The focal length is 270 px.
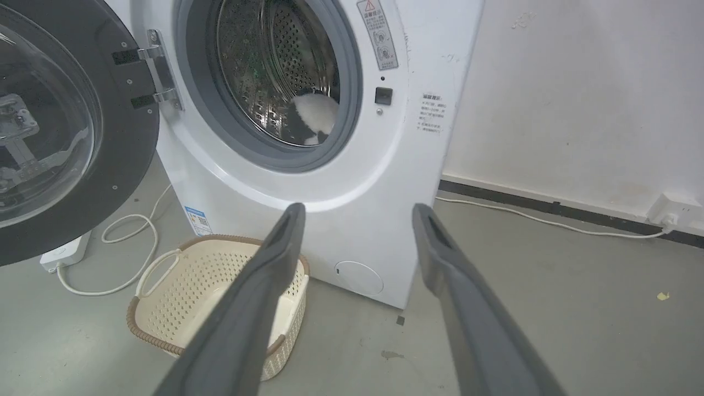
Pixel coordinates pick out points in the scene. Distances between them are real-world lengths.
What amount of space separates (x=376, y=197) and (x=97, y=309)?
2.382 feet

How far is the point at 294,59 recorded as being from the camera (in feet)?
2.540

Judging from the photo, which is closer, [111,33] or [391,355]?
[111,33]

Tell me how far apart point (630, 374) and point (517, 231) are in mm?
418

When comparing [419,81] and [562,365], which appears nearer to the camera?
[419,81]

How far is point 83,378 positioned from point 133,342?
0.332 ft

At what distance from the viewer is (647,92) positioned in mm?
627

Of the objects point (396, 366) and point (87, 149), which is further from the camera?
point (396, 366)

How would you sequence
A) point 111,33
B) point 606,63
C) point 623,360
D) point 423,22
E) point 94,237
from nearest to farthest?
point 423,22 < point 111,33 < point 623,360 < point 606,63 < point 94,237

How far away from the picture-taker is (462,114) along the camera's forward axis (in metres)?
0.821

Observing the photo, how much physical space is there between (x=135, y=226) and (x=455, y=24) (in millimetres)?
1016

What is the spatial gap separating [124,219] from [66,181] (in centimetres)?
55.9

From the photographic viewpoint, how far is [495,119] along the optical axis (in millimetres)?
795

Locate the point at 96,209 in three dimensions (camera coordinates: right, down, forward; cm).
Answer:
(-45.3, 2.3, 46.4)

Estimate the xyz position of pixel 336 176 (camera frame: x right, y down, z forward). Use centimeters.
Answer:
(-2.5, -3.5, 47.3)

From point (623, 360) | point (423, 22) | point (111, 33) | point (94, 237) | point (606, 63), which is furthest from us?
point (94, 237)

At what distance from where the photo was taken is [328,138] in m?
0.433

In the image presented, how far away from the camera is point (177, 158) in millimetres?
586

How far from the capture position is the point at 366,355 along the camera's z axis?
0.554 meters

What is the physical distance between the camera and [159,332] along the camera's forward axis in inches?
20.12

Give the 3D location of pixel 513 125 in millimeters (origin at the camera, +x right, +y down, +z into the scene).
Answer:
(484, -212, 785)

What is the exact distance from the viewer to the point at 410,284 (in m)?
0.539

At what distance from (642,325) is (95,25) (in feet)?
4.001
